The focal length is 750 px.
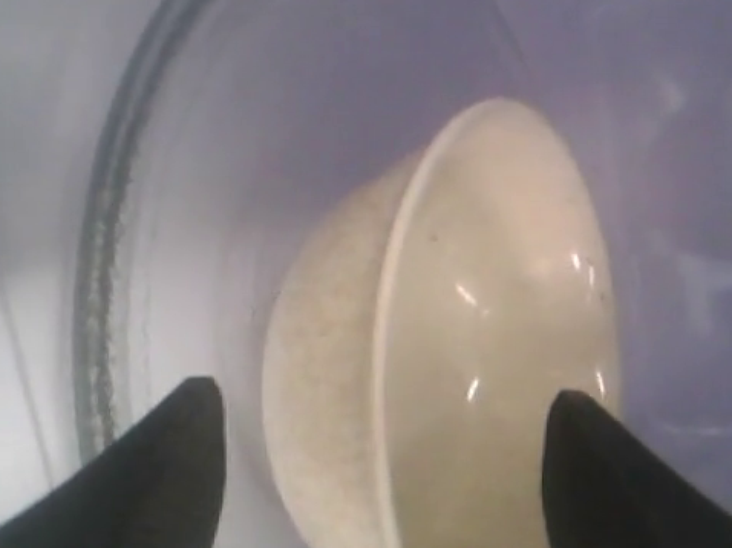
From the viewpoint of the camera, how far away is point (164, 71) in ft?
0.511

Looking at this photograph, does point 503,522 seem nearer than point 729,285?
Yes

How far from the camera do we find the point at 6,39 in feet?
0.433

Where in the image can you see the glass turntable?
(103, 285)

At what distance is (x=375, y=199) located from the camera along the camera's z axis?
137 millimetres

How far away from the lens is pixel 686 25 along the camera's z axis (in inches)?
12.14

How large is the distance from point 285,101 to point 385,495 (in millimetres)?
104

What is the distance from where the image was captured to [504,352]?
19.7cm

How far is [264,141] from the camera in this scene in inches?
6.95

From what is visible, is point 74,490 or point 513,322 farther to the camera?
point 513,322

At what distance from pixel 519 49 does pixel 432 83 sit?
0.070 metres

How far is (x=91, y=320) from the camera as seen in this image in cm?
14.0

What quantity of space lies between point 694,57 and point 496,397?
0.197 m

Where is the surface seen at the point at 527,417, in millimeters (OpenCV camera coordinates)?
(42, 38, 197)

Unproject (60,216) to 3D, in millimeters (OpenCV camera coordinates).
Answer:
(-54, -10, 137)

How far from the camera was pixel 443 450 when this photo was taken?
0.185m

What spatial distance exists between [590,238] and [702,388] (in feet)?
0.638

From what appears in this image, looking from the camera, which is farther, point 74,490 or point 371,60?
point 371,60
